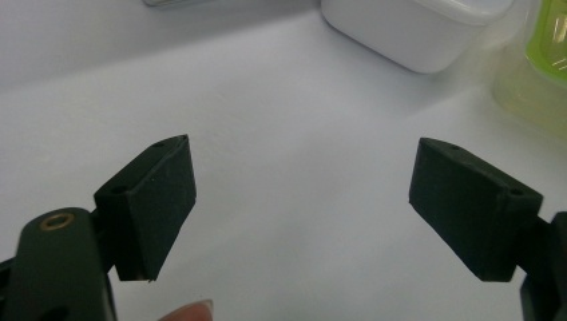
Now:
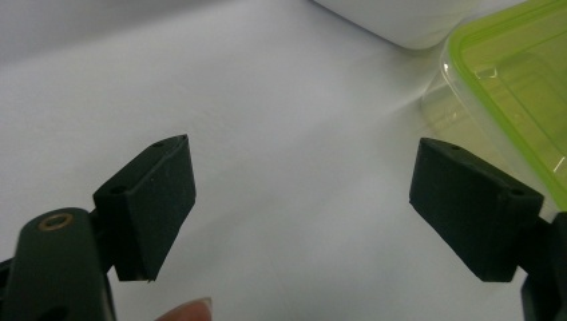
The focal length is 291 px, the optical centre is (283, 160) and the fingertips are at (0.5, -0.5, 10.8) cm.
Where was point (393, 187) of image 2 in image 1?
[399, 191]
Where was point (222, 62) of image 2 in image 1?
[250, 79]
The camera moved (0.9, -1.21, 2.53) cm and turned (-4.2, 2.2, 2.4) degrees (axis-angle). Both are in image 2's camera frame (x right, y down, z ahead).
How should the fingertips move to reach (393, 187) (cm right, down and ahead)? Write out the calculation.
Same point in image 1: (399, 191)
Lens distortion: small
Without the rotation = (399, 191) rotated by (4.2, -2.2, -2.4) degrees = (386, 165)
Shift in y = 165 − 187 = -22 px
Pixels from centre = 165 − 160 = 5 px
Depth = (focal length × move down − pixels from centre × move ahead) ÷ shift = (291 × (-1.21) − 5 × 2.53) ÷ (-22) = (-352.11 − 12.65) ÷ (-22) = -364.76 ÷ (-22) = 16.6 cm
Right of the camera = (x − centre x) × depth ÷ focal length = (393 − 283) × 16.6 ÷ 291 = 6.3 cm
Down from the camera = (y − centre y) × depth ÷ focal length = (187 − 160) × 16.6 ÷ 291 = 1.5 cm
From the fingertips = (right, down, depth) − fingertips = (6.3, 1.5, 16.6) − (0.5, -0.5, 10.8) = (5.8, 2.0, 5.8) cm
Between the fingers? no
